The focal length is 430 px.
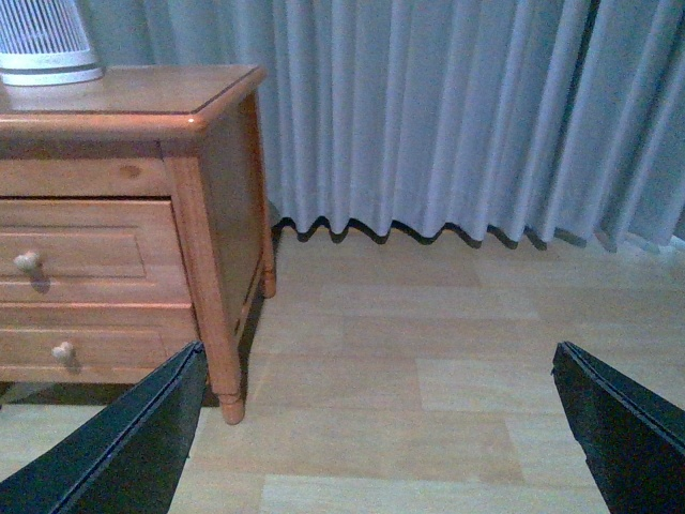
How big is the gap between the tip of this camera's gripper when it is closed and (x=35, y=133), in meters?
0.499

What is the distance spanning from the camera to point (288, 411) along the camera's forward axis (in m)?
0.735

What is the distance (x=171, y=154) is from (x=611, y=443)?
1.523 ft

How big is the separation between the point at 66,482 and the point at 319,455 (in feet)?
2.169

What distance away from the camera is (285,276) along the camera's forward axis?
1078 mm

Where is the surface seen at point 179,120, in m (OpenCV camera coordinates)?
(-0.168, -0.146, 0.437)

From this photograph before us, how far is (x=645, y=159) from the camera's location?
3.307 feet

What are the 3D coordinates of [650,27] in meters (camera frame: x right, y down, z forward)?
(0.644, -0.492, 0.886)

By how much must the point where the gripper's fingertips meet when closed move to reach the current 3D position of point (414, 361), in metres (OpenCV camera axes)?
(0.133, 0.173, 0.738)

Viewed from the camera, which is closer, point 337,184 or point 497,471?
point 497,471

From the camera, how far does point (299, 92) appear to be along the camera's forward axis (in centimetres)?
97.6

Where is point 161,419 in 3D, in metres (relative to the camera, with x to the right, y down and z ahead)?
(-0.034, 0.030, 0.080)

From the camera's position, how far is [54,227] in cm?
50.2

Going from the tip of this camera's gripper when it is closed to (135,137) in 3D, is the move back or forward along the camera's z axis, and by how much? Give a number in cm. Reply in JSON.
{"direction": "forward", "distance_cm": 34.4}

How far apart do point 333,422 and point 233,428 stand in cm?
16.5

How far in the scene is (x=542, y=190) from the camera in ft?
3.628

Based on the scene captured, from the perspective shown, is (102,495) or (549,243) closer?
(102,495)

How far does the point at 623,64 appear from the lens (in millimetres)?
943

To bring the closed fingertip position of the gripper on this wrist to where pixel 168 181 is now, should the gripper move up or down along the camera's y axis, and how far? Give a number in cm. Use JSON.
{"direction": "up", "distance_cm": 11.2}

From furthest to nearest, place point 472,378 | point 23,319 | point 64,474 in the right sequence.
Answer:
point 472,378, point 23,319, point 64,474

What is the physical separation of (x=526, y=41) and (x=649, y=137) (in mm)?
380

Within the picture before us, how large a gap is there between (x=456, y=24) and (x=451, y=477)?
0.878 m

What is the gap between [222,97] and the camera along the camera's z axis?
52.1 centimetres

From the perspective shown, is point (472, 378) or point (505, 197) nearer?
point (472, 378)

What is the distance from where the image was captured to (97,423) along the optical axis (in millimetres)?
73

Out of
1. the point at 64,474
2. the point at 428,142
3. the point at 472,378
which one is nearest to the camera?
the point at 64,474

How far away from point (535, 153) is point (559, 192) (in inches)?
5.01
